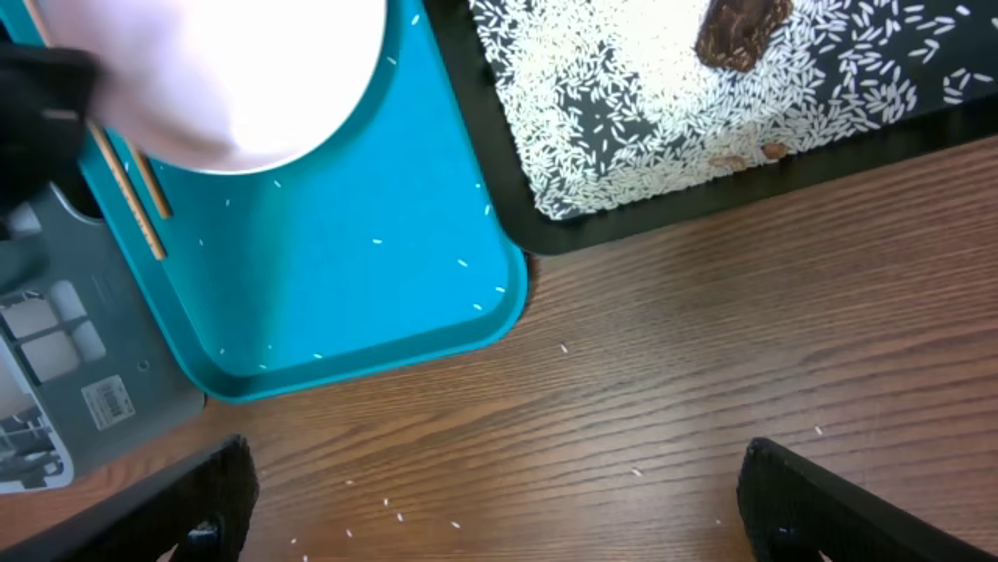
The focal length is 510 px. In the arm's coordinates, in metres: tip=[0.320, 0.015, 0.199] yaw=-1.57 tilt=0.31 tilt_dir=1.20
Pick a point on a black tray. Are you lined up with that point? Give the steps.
Black tray: at (927, 133)
Going straight down, the gripper lands at: (599, 238)
Offset right in the image ≈ 0.136 m
Offset up in the image ≈ 0.054 m
Image right, in the arm's axes = (cos(yaw), sin(yaw)) = (cos(-1.57), sin(-1.57)) = (0.001, -1.000)
Image up, in the arm's axes = (-sin(yaw), cos(yaw)) = (1.000, 0.001)
Move = offset right × image right + offset up × image up = 0.136 × (0.001, -1.000) + 0.054 × (1.000, 0.001) = (0.054, -0.136) m
New position = tip + move = (0.320, 0.015) + (0.054, -0.136) = (0.374, -0.121) m
Length of the move = √(0.054² + (-0.136)²) = 0.146 m
Lined up (within 0.02 m)? 0.146 ≥ 0.02, so no
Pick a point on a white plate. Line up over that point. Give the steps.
White plate: at (237, 78)
Going straight down, the gripper lands at: (599, 238)
Offset right in the image ≈ -0.211 m
Offset up in the image ≈ 0.081 m
Image right, in the arm's axes = (cos(yaw), sin(yaw)) = (cos(-1.57), sin(-1.57)) = (0.001, -1.000)
Image up, in the arm's axes = (-sin(yaw), cos(yaw)) = (1.000, 0.001)
Move = offset right × image right + offset up × image up = -0.211 × (0.001, -1.000) + 0.081 × (1.000, 0.001) = (0.081, 0.211) m
New position = tip + move = (0.320, 0.015) + (0.081, 0.211) = (0.401, 0.226) m
Length of the move = √(0.081² + 0.211²) = 0.226 m
Lined up before the move (within 0.02 m)? 0.226 ≥ 0.02, so no
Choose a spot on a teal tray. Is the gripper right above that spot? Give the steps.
Teal tray: at (340, 273)
Going straight down, the gripper lands at: (599, 238)
Offset right in the image ≈ -0.171 m
Offset up in the image ≈ -0.041 m
Image right, in the arm's axes = (cos(yaw), sin(yaw)) = (cos(-1.57), sin(-1.57)) = (0.001, -1.000)
Image up, in the arm's axes = (-sin(yaw), cos(yaw)) = (1.000, 0.001)
Move = offset right × image right + offset up × image up = -0.171 × (0.001, -1.000) + (-0.041) × (1.000, 0.001) = (-0.041, 0.171) m
New position = tip + move = (0.320, 0.015) + (-0.041, 0.171) = (0.279, 0.186) m
Length of the move = √((-0.041)² + 0.171²) = 0.176 m
Lined up (within 0.02 m)? 0.176 ≥ 0.02, so no
